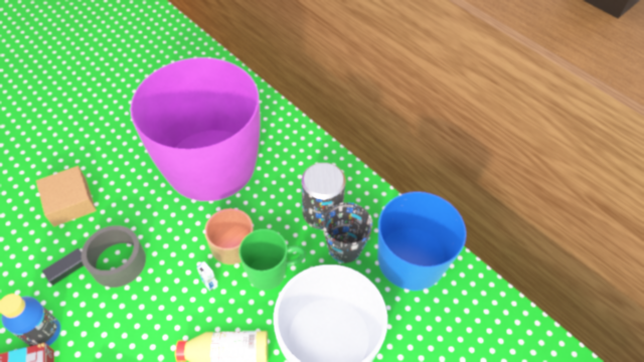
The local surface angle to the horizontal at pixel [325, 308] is 0 degrees.
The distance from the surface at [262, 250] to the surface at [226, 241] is 7.3 centimetres.
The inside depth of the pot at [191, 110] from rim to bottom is 17.3 centimetres.
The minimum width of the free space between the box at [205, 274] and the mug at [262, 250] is 4.8 centimetres.
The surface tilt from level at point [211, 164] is 86 degrees.
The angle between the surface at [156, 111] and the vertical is 6 degrees.
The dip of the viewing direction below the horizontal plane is 55 degrees.
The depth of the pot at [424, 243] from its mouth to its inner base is 10.0 centimetres.
